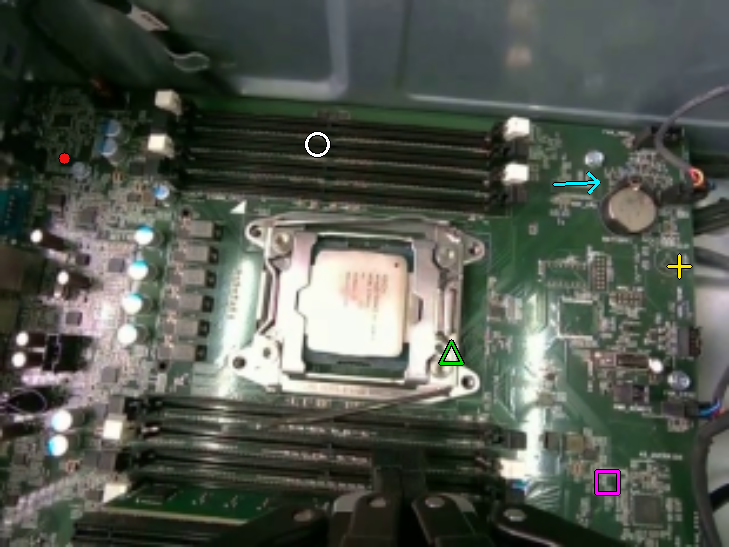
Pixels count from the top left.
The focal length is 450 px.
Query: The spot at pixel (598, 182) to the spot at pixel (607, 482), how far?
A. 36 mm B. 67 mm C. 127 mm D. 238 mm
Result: C.
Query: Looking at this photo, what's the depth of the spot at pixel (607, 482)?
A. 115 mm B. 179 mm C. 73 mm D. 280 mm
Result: B.
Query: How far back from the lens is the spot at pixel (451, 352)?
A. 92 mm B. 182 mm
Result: B.
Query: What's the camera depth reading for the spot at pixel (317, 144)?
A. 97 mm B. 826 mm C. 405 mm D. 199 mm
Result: D.
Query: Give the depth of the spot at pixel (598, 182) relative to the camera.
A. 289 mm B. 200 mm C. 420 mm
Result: B.
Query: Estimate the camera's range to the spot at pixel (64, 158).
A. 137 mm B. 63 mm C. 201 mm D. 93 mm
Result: C.
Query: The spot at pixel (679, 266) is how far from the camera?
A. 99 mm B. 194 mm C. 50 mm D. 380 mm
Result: B.
